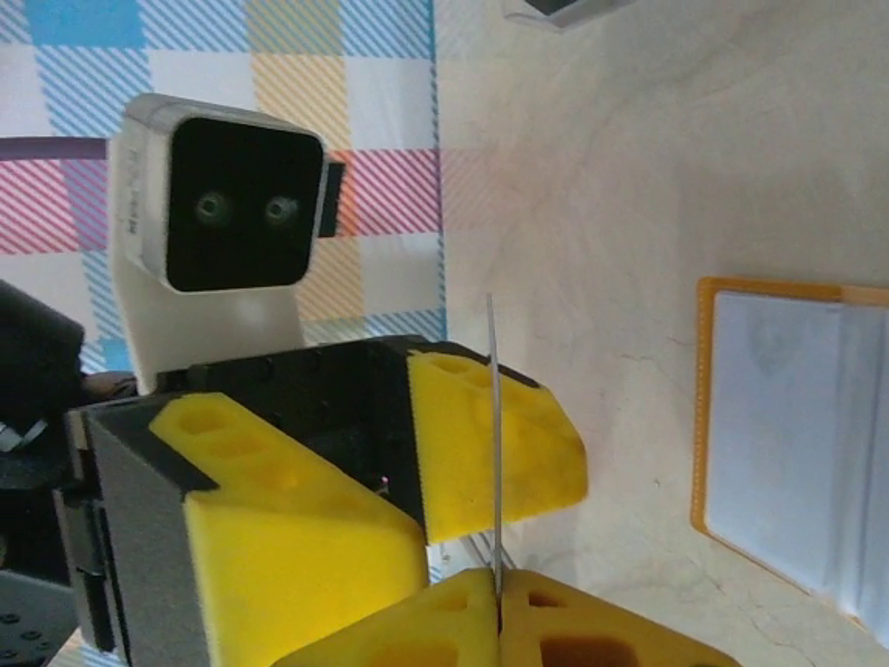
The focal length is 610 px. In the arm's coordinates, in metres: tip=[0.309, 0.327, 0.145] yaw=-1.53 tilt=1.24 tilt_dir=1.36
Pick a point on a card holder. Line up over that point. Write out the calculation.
Card holder: at (843, 472)
Spot straight below the gripper: right of the picture
Gap right in the picture ≈ -0.049 m
Gap up in the picture ≈ -0.016 m
Picture right, in the arm's axes = (cos(yaw), sin(yaw)) = (cos(-1.53), sin(-1.53)) = (0.041, -0.999)
Picture up, in the arm's axes = (-sin(yaw), cos(yaw)) = (0.999, 0.041)
Move = gap right * picture right + gap up * picture up = -0.049 * (0.041, -0.999) + (-0.016) * (0.999, 0.041) = (-0.018, 0.048) m
Target = tip + move = (0.309, 0.327) + (-0.018, 0.048) = (0.291, 0.375) m
Distance to move = sqrt((-0.018)^2 + 0.048^2) = 0.051 m
Lined up before the move (within 0.02 m)? 0.051 >= 0.02, so no
